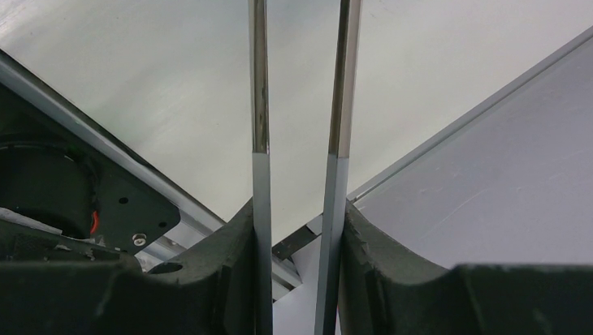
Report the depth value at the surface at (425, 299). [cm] 4.5
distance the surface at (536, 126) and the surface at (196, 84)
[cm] 39.7
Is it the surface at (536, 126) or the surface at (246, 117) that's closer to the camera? surface at (246, 117)
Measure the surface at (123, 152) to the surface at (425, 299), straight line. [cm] 23.8
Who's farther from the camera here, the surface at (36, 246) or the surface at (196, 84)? surface at (196, 84)
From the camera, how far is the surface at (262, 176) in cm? 10.3
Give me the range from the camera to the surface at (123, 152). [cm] 24.0
